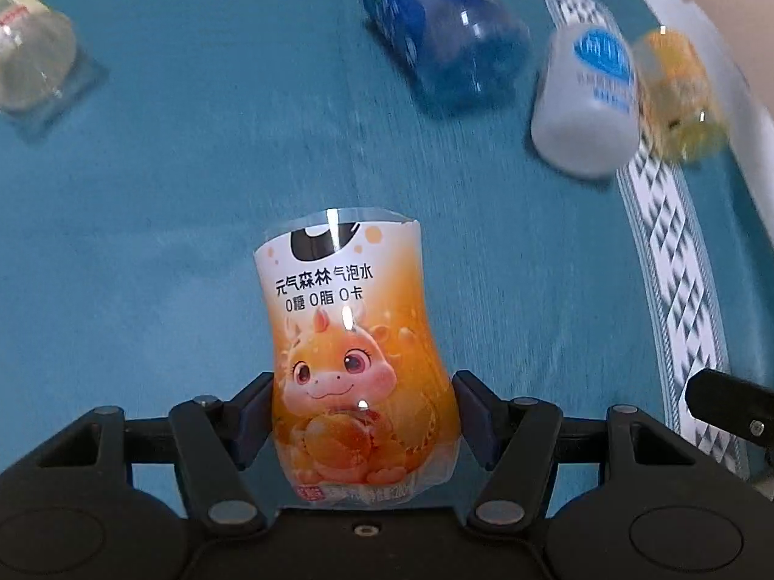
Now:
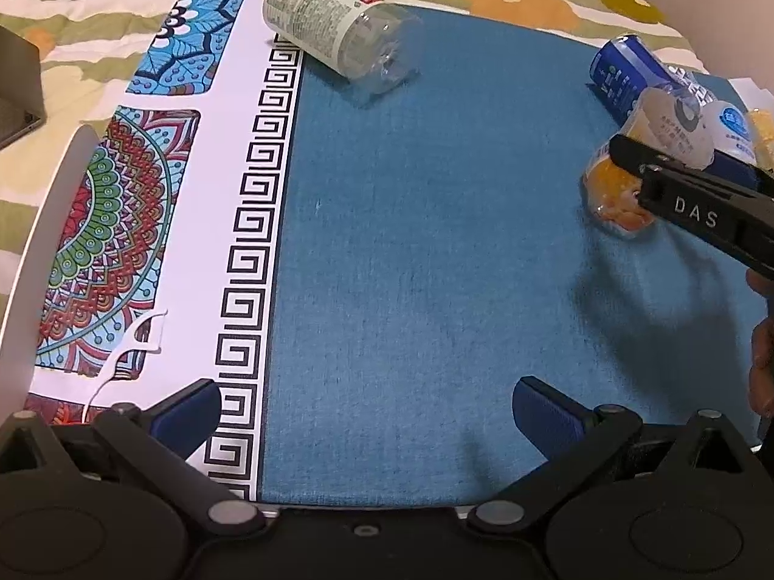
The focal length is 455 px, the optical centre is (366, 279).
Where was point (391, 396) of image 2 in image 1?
hidden
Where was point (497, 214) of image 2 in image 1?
[149, 265]
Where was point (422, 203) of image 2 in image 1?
[64, 266]
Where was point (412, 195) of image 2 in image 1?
[56, 255]
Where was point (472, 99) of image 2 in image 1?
[164, 90]
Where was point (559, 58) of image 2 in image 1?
out of view
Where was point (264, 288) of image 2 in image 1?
out of view
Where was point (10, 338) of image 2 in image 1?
out of view
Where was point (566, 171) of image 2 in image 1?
[277, 173]
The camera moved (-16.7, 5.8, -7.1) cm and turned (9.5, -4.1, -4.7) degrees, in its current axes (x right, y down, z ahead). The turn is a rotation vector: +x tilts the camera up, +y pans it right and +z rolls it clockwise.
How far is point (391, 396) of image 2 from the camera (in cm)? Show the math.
In image 1: hidden, so can't triangulate
Depth by eye ≈ 21.6 cm
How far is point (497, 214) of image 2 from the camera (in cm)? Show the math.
In image 1: (149, 265)
Lens distortion: too large to triangulate
Depth by eye ≈ 26.9 cm
